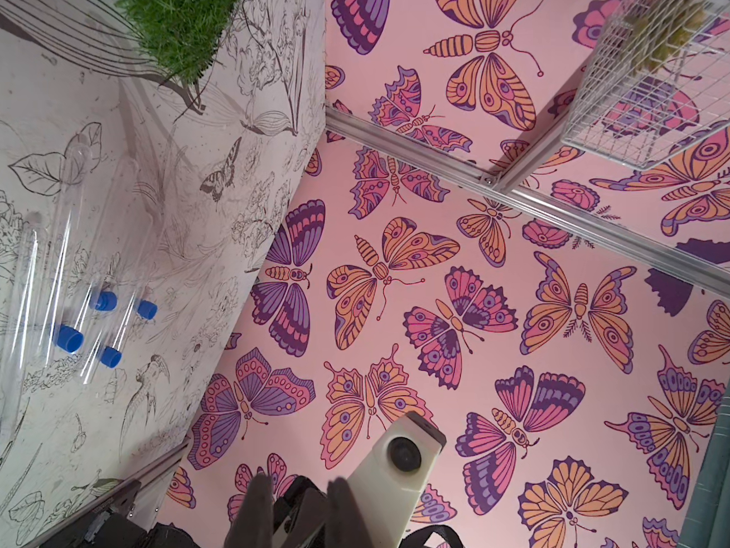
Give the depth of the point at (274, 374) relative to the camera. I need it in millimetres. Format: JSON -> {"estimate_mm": 769}
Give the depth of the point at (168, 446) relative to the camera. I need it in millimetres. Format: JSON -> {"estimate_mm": 622}
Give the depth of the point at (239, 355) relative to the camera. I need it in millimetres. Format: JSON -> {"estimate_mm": 769}
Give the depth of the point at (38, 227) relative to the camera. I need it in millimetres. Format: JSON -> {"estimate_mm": 201}
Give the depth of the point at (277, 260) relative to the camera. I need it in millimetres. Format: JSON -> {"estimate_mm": 810}
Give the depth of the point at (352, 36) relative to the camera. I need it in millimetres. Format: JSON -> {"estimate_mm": 647}
